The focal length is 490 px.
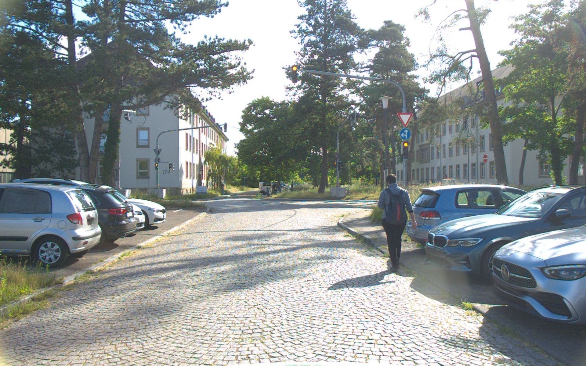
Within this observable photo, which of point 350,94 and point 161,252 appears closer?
point 161,252

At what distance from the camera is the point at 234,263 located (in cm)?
935

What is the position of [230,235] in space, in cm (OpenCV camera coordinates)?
(-199, 158, 1461)

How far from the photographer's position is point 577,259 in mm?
5175

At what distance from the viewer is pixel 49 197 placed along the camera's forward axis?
9228 mm

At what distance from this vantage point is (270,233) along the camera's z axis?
15.1m

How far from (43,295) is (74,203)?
9.02 ft

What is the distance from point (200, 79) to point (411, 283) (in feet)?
75.3

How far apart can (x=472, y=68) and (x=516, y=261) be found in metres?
24.2

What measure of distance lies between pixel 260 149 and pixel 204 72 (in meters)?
37.6

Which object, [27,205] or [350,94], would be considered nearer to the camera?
[27,205]

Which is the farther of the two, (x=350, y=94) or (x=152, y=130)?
(x=152, y=130)

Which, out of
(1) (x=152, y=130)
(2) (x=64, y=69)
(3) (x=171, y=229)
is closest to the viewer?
(3) (x=171, y=229)

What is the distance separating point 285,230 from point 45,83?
15.9 m

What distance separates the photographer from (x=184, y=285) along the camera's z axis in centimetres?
748

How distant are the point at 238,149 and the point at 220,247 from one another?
188 feet

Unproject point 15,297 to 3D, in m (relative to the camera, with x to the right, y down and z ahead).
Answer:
(-3.83, 1.52, 6.69)

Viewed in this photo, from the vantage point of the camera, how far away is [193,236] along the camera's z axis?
1465 cm

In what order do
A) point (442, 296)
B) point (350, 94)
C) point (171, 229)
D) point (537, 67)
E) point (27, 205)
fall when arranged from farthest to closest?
1. point (350, 94)
2. point (537, 67)
3. point (171, 229)
4. point (27, 205)
5. point (442, 296)

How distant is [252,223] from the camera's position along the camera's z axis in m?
19.1

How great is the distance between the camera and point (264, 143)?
69.5 metres

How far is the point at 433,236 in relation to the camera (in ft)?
28.2

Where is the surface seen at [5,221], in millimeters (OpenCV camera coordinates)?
(-5382, 722, 9064)
